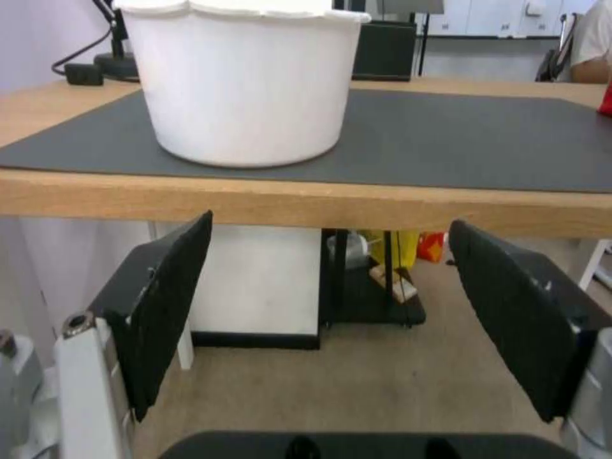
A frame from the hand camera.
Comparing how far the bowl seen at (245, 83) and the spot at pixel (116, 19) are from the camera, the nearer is the bowl seen at (245, 83).
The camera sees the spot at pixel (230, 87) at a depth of 9.4 inches.
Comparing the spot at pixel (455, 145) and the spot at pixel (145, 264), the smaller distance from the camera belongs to the spot at pixel (145, 264).
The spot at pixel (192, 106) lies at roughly 9.8 inches from the camera.
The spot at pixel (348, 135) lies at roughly 14.3 inches from the camera.
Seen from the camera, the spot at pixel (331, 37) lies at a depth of 9.8 inches.
